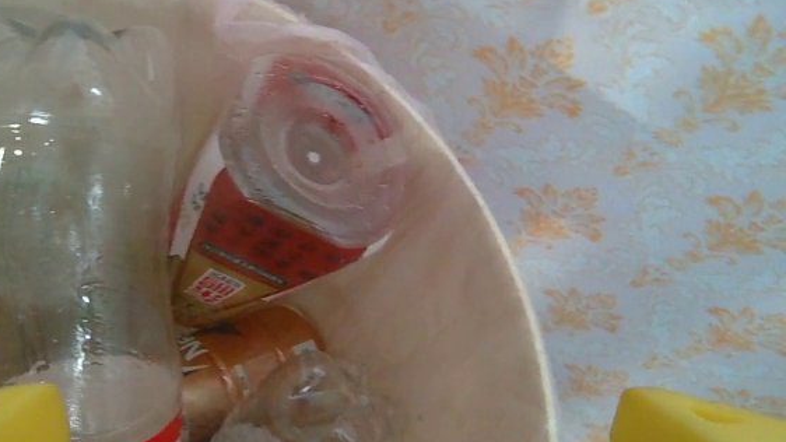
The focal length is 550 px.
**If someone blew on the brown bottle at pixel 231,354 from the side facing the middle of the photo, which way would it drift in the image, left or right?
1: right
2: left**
2: left

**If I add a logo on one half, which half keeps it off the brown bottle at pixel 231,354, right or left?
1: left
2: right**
2: right

